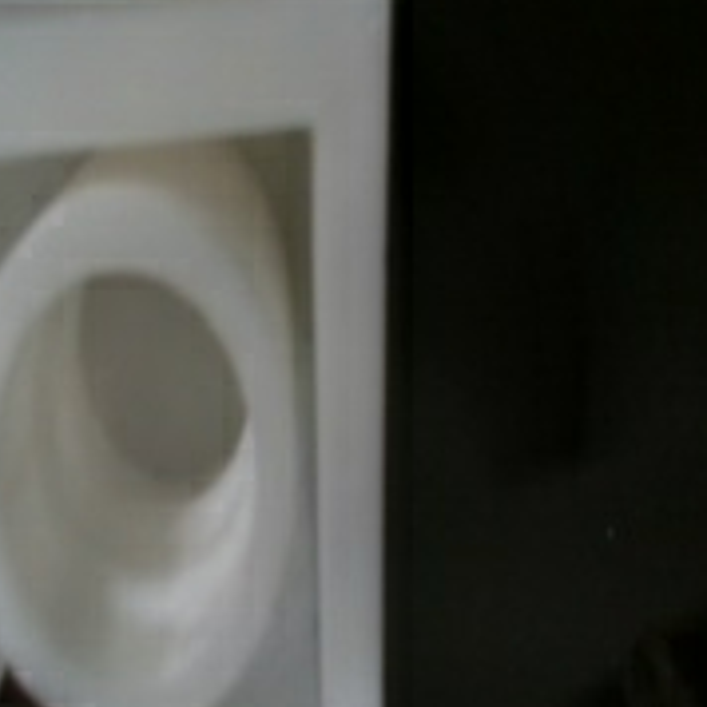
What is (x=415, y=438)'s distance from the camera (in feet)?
0.323

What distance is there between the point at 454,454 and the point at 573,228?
1.02 inches

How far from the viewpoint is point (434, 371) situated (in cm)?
9.6

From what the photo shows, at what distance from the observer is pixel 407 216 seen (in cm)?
9.1

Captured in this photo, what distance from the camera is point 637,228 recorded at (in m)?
0.095

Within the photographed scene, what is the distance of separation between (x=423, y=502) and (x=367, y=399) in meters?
0.040

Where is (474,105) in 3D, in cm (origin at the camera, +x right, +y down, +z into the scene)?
(1.7, -2.0, 8.9)

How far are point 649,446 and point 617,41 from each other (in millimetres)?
37

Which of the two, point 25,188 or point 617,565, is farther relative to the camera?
point 617,565

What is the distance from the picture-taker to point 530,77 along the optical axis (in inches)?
3.49

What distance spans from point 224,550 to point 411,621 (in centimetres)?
4.3

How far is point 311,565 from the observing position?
0.321 ft

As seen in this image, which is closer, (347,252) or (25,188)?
(347,252)

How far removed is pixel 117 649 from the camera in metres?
0.067

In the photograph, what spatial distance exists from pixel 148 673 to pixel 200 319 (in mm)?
27

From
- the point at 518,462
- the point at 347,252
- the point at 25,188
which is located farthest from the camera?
the point at 518,462

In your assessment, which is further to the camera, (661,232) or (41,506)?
(661,232)

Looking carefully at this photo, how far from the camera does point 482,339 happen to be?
0.096 m

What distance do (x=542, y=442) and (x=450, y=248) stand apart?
0.079 ft

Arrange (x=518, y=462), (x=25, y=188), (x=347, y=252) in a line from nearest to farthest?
1. (x=347, y=252)
2. (x=25, y=188)
3. (x=518, y=462)

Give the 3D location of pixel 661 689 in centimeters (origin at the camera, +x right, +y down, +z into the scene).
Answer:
(3.6, 2.2, 7.6)

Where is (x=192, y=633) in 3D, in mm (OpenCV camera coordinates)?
(-18, 17, 69)

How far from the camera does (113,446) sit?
0.084m
